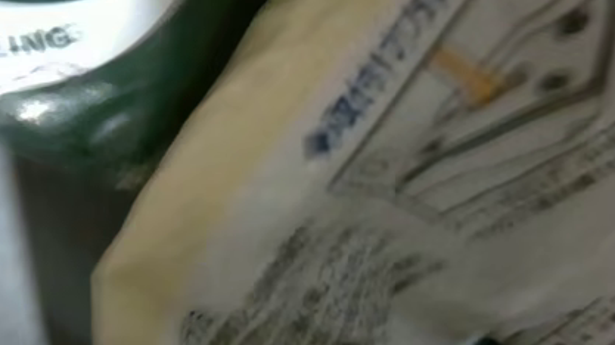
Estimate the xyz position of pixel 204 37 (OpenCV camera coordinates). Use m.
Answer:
(-0.014, -0.018, 0.065)

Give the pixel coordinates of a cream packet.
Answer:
[421,198]

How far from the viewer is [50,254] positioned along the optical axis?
0.09 meters

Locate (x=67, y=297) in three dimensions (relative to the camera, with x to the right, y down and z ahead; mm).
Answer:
(-45, 24, 89)

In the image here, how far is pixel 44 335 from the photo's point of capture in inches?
3.52

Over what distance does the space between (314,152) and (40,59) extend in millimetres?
35

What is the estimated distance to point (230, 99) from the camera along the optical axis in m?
0.06

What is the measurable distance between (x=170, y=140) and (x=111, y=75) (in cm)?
1.2

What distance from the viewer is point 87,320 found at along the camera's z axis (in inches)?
3.57

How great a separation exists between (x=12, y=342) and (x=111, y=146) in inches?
2.04

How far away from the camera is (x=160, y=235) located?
0.209 ft

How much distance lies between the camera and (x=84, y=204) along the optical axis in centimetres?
8.5

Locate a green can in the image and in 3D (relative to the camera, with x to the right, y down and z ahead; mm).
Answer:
(50,80), at (-31, -11, 59)

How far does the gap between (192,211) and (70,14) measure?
28mm

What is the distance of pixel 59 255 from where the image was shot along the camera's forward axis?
86 mm

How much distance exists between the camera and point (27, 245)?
0.277 ft
